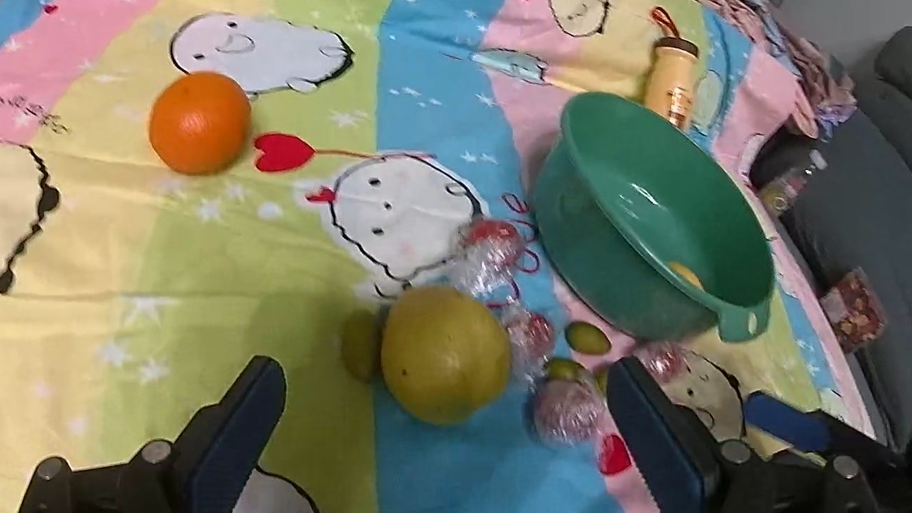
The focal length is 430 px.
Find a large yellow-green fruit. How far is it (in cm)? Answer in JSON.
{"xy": [447, 365], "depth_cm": 16.3}
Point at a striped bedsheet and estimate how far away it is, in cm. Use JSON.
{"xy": [97, 276], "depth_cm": 15.9}
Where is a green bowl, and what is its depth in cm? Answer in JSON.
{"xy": [644, 199], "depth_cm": 37.8}
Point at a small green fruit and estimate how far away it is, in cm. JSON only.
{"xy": [362, 345], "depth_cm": 18.9}
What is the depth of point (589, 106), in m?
0.320
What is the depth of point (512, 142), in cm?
36.5
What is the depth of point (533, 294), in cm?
26.7
